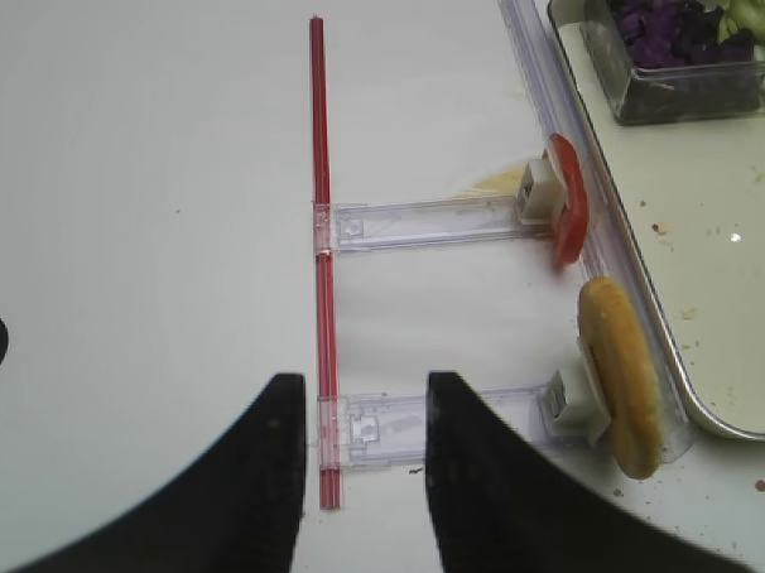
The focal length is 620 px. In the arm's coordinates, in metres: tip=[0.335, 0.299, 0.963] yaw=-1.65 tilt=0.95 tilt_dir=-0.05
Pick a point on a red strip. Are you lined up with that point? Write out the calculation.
Red strip: pixel (326, 314)
Spot straight below the gripper: (382, 568)
Error right in the image ≈ -0.029 m
Error up in the image ≈ 0.138 m
Image right, in the arm's axes = (cos(yaw), sin(yaw)) = (cos(-1.65), sin(-1.65)) = (-0.079, -0.997)
Image up, in the arm's axes = (-sin(yaw), cos(yaw)) = (0.997, -0.079)
Move = error right × image right + error up × image up = -0.029 × (-0.079, -0.997) + 0.138 × (0.997, -0.079) = (0.140, 0.018) m
New position = tip + move = (0.335, 0.299) + (0.140, 0.018) = (0.475, 0.317) m
Distance to move = √(0.140² + 0.018²) = 0.141 m
Lined up (within 0.02 m)? 0.141 ≥ 0.02, so no
